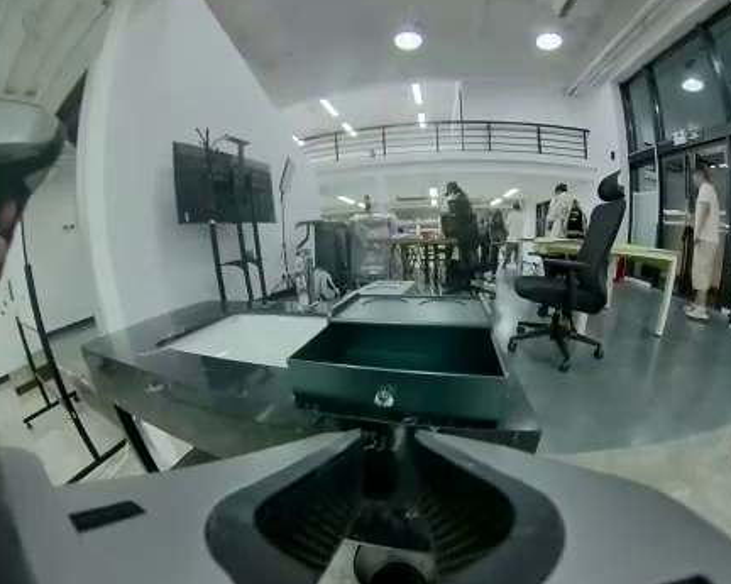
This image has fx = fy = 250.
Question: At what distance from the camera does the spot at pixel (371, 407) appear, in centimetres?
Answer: Looks like 25.8 centimetres.

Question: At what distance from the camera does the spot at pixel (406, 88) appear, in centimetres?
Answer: Looks like 592.9 centimetres.

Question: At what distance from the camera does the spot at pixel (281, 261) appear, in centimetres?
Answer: Looks like 315.4 centimetres.

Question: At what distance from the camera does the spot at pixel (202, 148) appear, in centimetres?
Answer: Looks like 184.8 centimetres.

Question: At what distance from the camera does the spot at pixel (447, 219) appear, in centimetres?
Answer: Looks like 265.6 centimetres.

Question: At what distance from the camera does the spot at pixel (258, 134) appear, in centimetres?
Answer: Looks like 272.9 centimetres.

